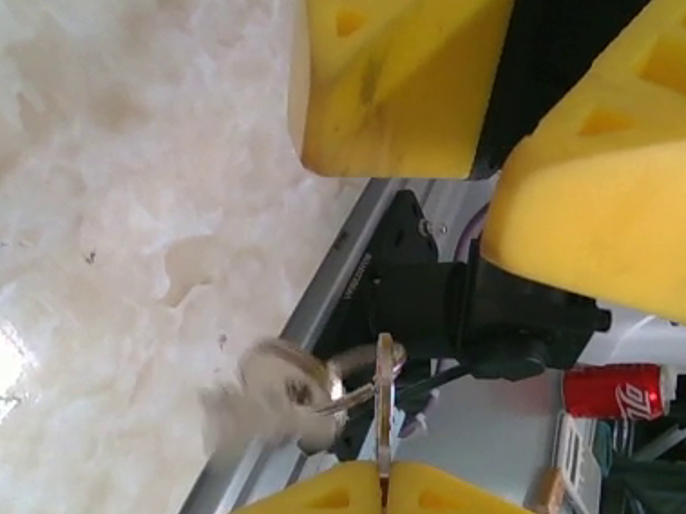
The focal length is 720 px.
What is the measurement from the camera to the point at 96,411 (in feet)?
0.962

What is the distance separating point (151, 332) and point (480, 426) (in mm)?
397

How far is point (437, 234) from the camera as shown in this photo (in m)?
0.576

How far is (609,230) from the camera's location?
8.4cm

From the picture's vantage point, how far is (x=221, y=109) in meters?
0.371

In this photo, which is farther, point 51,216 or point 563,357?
point 563,357

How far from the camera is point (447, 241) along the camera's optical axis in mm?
600

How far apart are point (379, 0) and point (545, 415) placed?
30.25 inches

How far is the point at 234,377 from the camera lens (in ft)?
1.197

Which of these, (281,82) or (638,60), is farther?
(281,82)

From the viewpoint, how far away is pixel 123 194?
314 millimetres

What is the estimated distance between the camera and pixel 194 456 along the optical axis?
0.338 metres

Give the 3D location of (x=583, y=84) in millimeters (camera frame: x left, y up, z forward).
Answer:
(-29, 21, 85)

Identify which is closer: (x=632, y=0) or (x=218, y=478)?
(x=632, y=0)

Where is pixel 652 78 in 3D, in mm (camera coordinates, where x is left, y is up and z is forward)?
(-41, 23, 91)

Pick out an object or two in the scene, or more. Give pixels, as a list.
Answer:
- thin key (386,408)

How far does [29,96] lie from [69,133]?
21 millimetres

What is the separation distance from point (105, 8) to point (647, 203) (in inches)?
11.30
